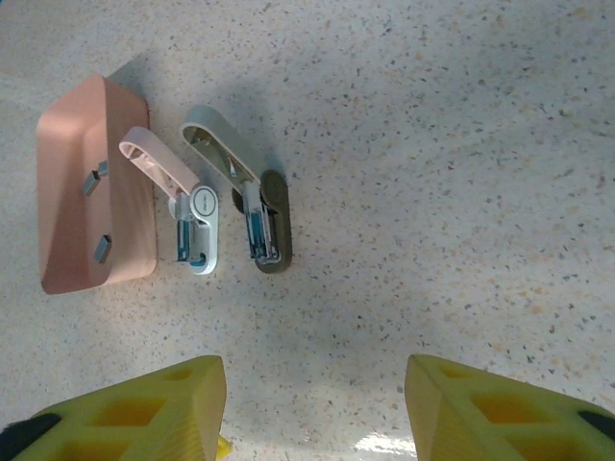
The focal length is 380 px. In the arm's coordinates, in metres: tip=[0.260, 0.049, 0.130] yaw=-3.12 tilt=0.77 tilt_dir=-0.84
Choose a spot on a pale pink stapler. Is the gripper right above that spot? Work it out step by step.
Pale pink stapler: pixel (189, 219)
Going straight down, the gripper lands at: (439, 318)
Error right in the picture ~ -0.169 m
Error up in the picture ~ 0.064 m
Picture right, in the arm's axes = (cos(yaw), sin(yaw)) = (cos(-3.12), sin(-3.12)) = (-1.000, -0.022)
Picture up, in the arm's axes = (-sin(yaw), cos(yaw)) = (0.022, -1.000)
Move = error right * picture right + error up * picture up = -0.169 * (-1.000, -0.022) + 0.064 * (0.022, -1.000) = (0.170, -0.060) m
New position = tip + move = (0.260, 0.049) + (0.170, -0.060) = (0.430, -0.011) m
Length of the move = sqrt(0.170**2 + (-0.060)**2) = 0.180 m
Lined up (within 0.02 m)? 0.180 >= 0.02, so no
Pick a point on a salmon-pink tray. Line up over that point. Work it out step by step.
Salmon-pink tray: pixel (67, 240)
Going straight down, the gripper lands at: (439, 318)
Error right in the picture ~ -0.356 m
Error up in the picture ~ 0.058 m
Picture right, in the arm's axes = (cos(yaw), sin(yaw)) = (cos(-3.12), sin(-3.12)) = (-1.000, -0.022)
Picture up, in the arm's axes = (-sin(yaw), cos(yaw)) = (0.022, -1.000)
Move = error right * picture right + error up * picture up = -0.356 * (-1.000, -0.022) + 0.058 * (0.022, -1.000) = (0.357, -0.050) m
New position = tip + move = (0.260, 0.049) + (0.357, -0.050) = (0.617, -0.001) m
Length of the move = sqrt(0.357**2 + (-0.050)**2) = 0.360 m
Already lined up (within 0.02 m)? 0.360 >= 0.02, so no
